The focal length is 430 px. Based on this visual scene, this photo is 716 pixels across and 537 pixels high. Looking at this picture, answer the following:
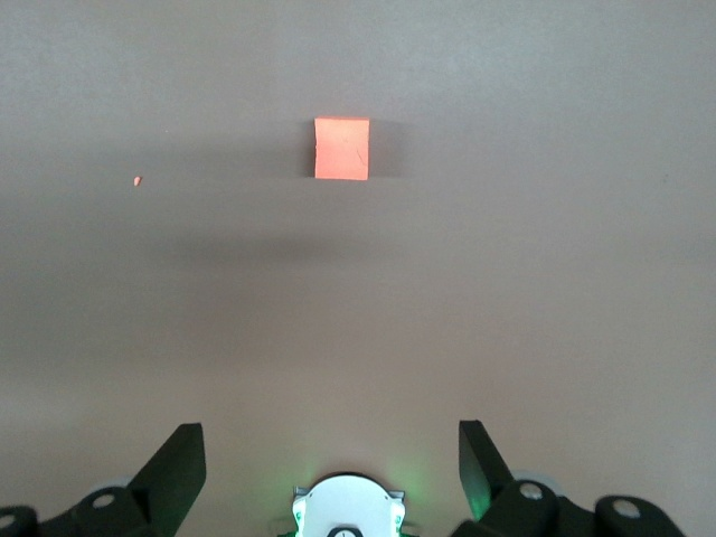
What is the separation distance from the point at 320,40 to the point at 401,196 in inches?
7.77

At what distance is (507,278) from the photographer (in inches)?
22.54

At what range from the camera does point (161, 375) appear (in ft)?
2.13

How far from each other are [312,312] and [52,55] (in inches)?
16.95

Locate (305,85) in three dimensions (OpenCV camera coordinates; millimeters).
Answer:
(-63, -211, 493)

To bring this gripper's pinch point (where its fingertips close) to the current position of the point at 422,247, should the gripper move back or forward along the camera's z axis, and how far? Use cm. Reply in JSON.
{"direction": "forward", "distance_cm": 39.7}

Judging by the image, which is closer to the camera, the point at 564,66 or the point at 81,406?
the point at 564,66

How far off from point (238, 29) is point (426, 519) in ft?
2.59

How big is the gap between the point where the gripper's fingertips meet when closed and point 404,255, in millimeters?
415

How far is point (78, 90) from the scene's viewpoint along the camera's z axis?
500 millimetres

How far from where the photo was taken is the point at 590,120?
49.6 centimetres

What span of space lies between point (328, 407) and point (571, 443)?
38.5 centimetres

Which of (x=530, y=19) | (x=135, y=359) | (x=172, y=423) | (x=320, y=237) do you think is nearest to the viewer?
(x=530, y=19)

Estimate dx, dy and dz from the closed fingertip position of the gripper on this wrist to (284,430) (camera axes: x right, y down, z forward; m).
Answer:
(-0.109, 0.192, 0.516)

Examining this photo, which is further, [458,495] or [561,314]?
[458,495]

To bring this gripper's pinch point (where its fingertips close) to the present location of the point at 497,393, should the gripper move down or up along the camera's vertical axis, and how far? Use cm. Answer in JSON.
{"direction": "down", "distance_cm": 12.3}

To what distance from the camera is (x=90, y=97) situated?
50.3cm

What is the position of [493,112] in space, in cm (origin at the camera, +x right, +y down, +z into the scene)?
(15.3, -18.2, 49.7)

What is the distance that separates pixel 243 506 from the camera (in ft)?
2.45

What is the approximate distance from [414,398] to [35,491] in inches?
26.90

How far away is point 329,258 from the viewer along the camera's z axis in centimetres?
57.1

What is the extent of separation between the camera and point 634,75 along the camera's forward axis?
18.80 inches

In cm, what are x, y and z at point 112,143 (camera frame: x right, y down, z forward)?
(-30.2, -15.4, 52.2)

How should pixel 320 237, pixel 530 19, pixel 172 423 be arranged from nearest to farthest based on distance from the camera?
pixel 530 19, pixel 320 237, pixel 172 423

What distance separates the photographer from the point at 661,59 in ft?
1.54

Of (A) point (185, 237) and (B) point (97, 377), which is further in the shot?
(B) point (97, 377)

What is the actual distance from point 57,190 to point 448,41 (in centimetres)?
51.0
